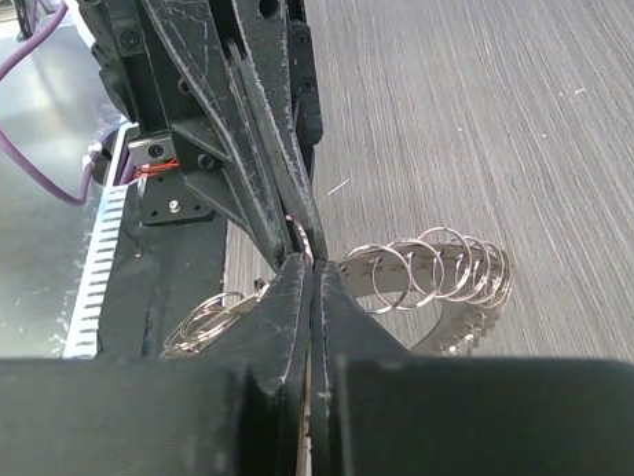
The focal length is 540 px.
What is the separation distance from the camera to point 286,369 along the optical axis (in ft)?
0.25

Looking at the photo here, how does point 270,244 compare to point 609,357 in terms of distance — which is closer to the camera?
point 270,244

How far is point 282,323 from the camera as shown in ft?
0.32

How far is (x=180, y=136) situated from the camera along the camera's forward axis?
20.1cm

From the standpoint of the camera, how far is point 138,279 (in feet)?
1.49

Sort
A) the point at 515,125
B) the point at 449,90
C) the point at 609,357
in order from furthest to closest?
the point at 449,90
the point at 515,125
the point at 609,357

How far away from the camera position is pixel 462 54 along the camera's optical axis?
53.9cm

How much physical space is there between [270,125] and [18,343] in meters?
0.38

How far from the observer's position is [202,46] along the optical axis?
164mm

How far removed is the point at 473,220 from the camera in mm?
433

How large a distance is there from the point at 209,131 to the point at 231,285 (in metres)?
0.26

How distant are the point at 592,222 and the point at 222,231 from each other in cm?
30.1

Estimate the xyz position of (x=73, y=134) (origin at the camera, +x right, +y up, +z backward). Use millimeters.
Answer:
(-263, 113, -576)

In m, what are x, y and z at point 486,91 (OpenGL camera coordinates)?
(0.162, 0.141, -0.506)

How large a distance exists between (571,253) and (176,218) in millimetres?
325

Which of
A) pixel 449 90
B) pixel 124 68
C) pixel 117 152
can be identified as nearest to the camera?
pixel 124 68

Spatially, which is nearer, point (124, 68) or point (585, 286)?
point (124, 68)

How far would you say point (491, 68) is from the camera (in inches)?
20.55

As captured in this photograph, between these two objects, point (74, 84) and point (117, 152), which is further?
point (74, 84)

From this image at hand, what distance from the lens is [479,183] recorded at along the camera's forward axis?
45.1 centimetres

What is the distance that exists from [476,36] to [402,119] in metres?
0.14

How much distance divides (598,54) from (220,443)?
0.58 meters

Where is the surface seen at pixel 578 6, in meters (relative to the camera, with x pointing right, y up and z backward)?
(0.276, 0.245, -0.549)
